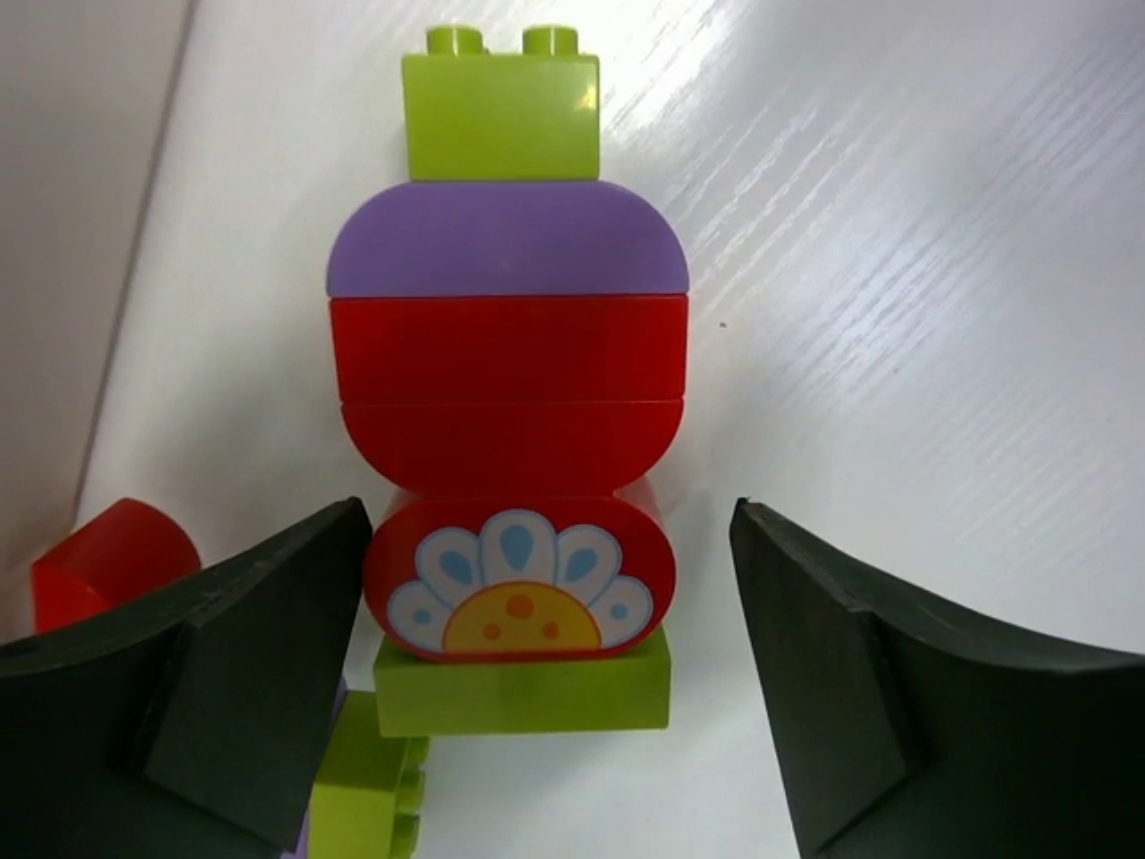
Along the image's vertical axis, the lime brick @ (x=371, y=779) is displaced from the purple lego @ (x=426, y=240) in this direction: down.
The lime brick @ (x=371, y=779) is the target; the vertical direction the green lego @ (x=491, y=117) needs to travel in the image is down.
